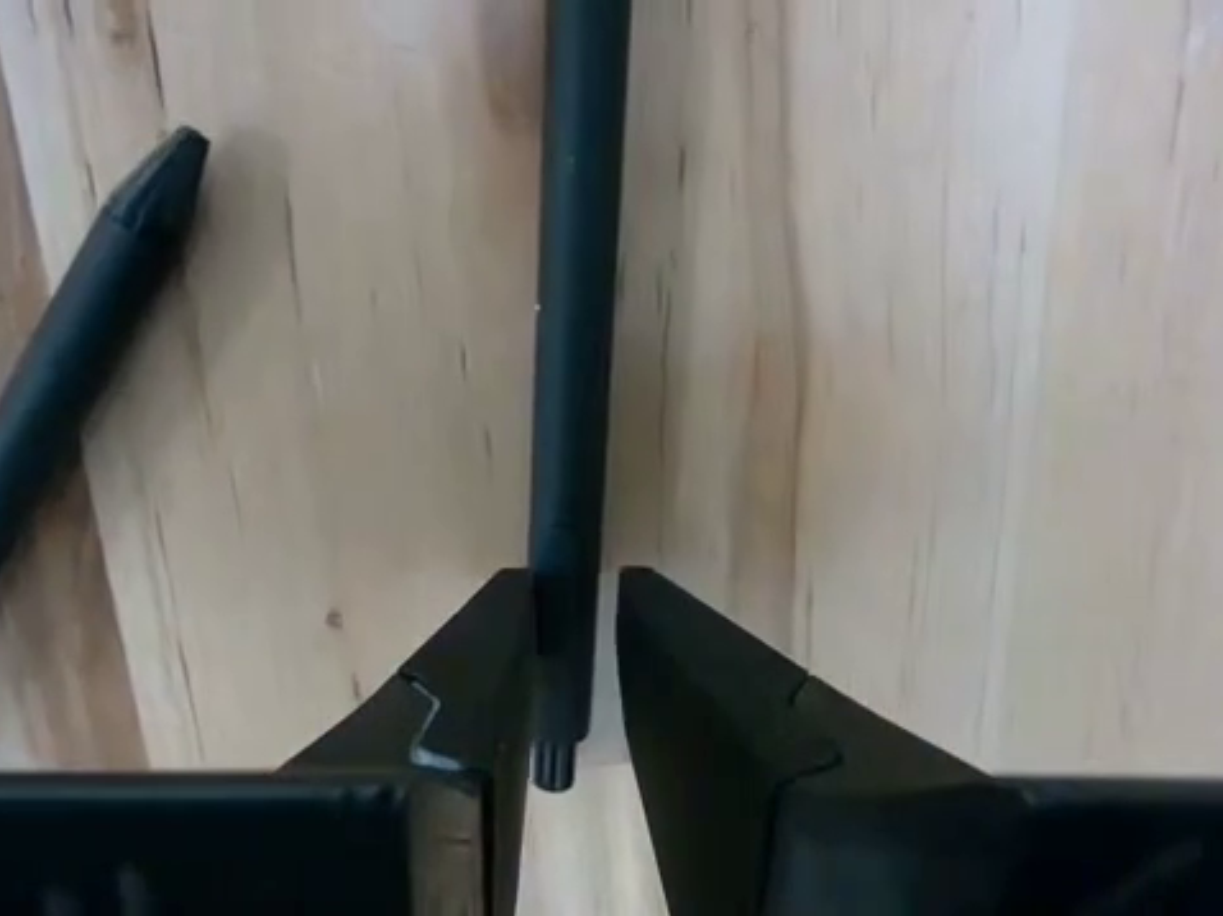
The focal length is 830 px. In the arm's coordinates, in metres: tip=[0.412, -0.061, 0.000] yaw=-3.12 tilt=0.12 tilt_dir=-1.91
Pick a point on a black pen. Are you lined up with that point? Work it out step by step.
Black pen: pixel (571, 305)
Spot straight below the gripper: (591, 612)
Offset right in the picture ≈ -0.003 m
Offset up in the picture ≈ 0.040 m
Picture right, in the arm's axes = (cos(yaw), sin(yaw)) = (cos(-3.12), sin(-3.12)) = (-1.000, -0.022)
Picture up, in the arm's axes = (-sin(yaw), cos(yaw)) = (0.022, -1.000)
Move = offset right × picture right + offset up × picture up = -0.003 × (-1.000, -0.022) + 0.040 × (0.022, -1.000) = (0.004, -0.040) m
New position = tip + move = (0.412, -0.061) + (0.004, -0.040) = (0.416, -0.101) m
Length of the move = √(0.004² + (-0.040)²) = 0.040 m
Lined up (within 0.02 m)? 0.040 ≥ 0.02, so no
